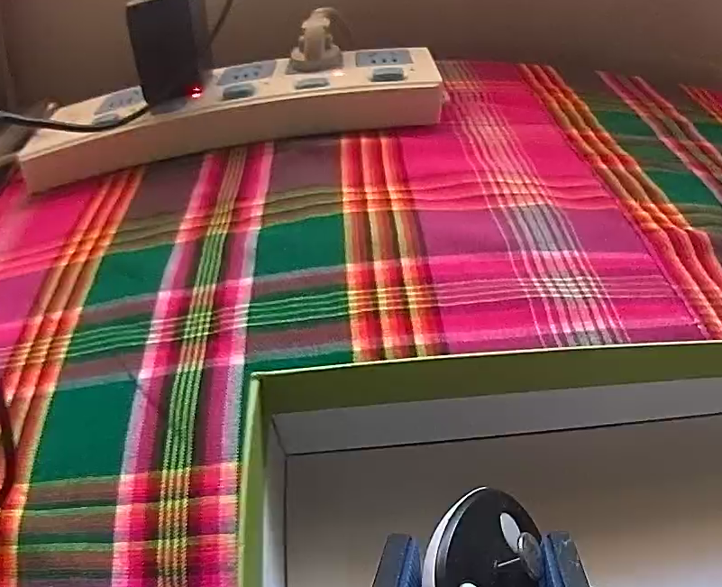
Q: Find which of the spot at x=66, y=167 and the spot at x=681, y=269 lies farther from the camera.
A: the spot at x=66, y=167
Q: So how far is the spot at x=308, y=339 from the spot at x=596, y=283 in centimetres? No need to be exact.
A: approx. 11 centimetres
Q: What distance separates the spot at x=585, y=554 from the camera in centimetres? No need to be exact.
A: approx. 12 centimetres
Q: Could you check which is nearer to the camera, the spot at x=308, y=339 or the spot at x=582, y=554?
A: the spot at x=582, y=554
